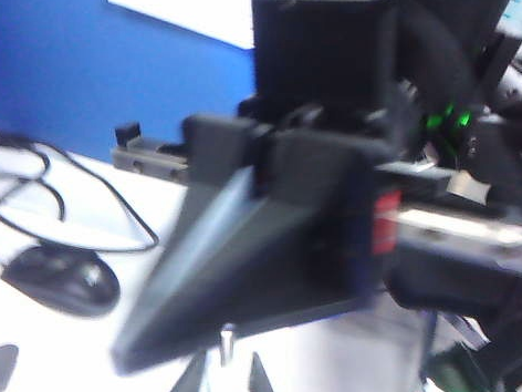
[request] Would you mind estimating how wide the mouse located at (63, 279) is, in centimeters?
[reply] Approximately 5.9 cm.
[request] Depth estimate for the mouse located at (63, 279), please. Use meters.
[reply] 0.454 m, roughly.
